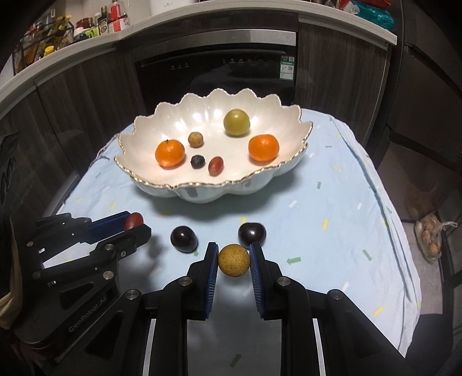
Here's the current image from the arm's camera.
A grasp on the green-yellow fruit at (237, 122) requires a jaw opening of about 0.05 meters.
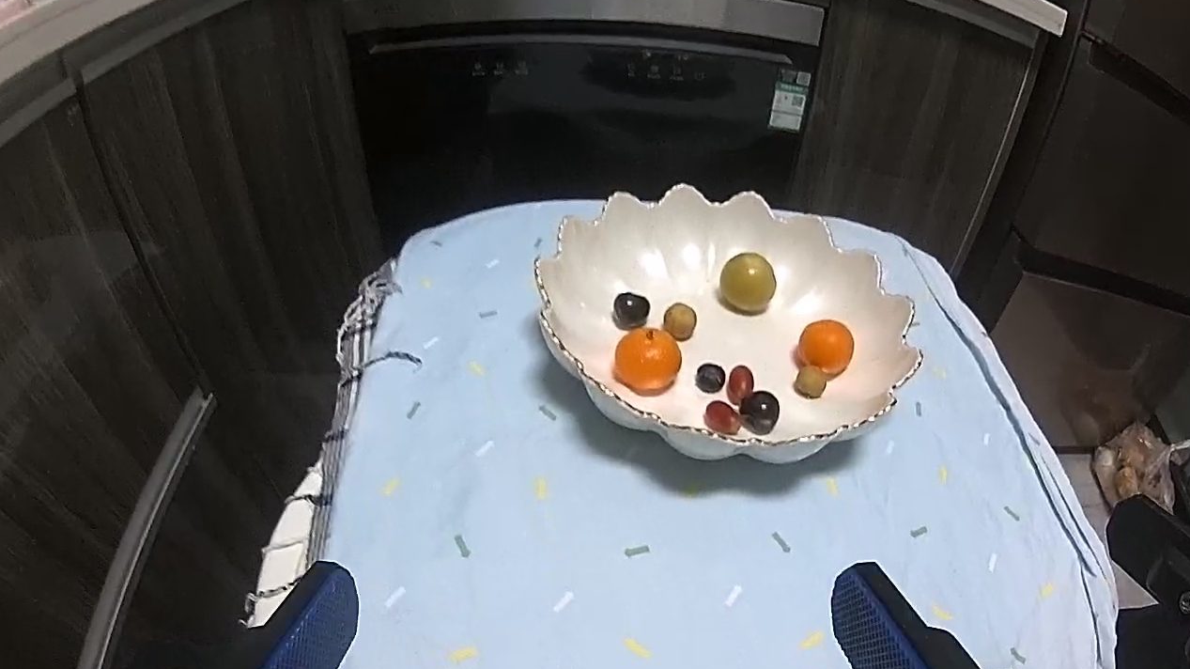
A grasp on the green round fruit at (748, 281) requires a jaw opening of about 0.05 meters.
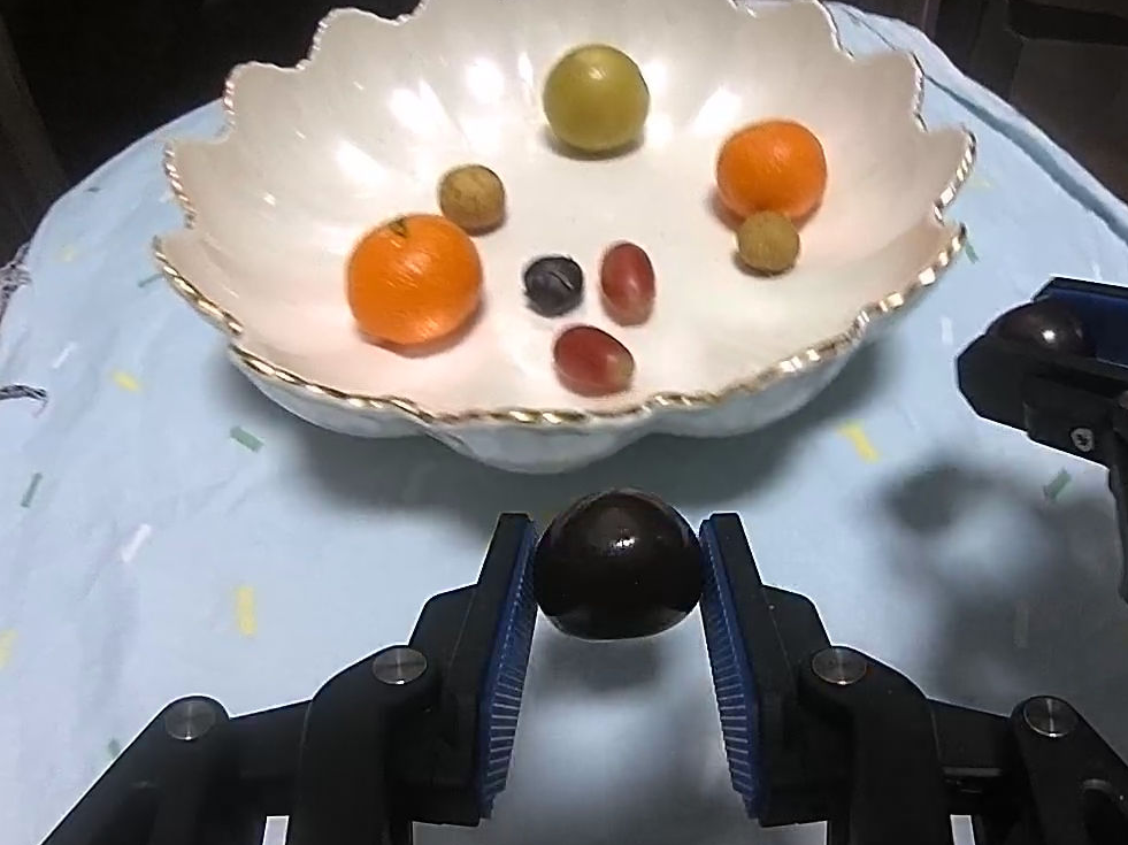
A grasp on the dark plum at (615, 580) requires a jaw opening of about 0.03 meters.
